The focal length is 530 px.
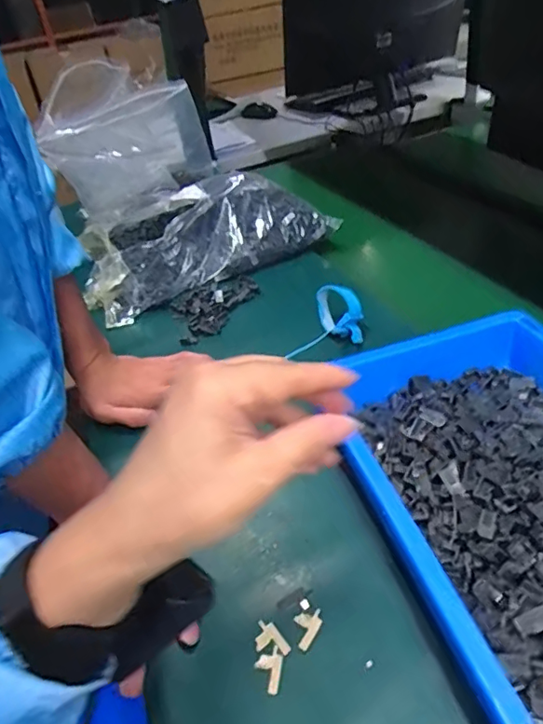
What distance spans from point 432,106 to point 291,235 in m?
0.791

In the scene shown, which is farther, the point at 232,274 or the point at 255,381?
the point at 232,274

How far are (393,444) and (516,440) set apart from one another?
0.296 ft

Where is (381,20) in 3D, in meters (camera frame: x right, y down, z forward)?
(0.252, -0.782, 1.169)

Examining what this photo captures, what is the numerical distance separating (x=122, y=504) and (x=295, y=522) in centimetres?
24.3

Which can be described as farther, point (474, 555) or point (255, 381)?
point (474, 555)

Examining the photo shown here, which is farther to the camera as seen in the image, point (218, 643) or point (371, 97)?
point (371, 97)

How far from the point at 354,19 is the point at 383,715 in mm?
1286

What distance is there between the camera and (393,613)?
366 millimetres

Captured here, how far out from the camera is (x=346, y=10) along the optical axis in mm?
1129

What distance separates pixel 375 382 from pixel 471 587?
0.619 feet

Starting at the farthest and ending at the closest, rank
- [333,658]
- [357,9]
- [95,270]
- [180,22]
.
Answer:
[357,9]
[180,22]
[95,270]
[333,658]

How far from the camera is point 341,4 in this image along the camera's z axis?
3.656ft

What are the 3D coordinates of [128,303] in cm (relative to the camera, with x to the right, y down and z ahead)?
(-19.2, -7.9, 69.8)

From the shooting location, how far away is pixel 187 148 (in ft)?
2.782

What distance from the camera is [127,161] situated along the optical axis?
711 millimetres

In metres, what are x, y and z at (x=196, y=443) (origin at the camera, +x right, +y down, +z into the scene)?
(-0.030, 0.032, 0.210)

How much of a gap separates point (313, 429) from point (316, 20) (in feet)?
3.874

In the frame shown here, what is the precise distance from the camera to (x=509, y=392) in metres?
0.469

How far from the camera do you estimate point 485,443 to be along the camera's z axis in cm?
41.6

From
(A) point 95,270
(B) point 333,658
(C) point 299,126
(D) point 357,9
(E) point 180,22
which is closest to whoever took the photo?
(B) point 333,658

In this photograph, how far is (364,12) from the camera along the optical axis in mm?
1144

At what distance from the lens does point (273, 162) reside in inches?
45.44
